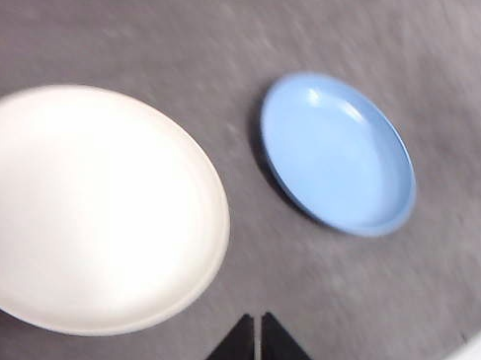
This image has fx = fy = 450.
### does the white plate at pixel x=81, y=209 fall within 0.4 metres of gripper tips
Return a boolean.
True

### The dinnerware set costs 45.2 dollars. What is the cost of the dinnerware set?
45.2 dollars

### Left or right: which way must the jaws travel to line up with the blue plate at pixel x=339, y=153?
Right

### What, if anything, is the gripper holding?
The gripper is not holding anything.

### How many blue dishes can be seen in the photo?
There is one blue dish.

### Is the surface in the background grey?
Yes, the surface is grey.

### What is the forward (approach-axis) distance from the jaw tips to the blue plate at pixel x=339, y=153?
Around 0.406 metres

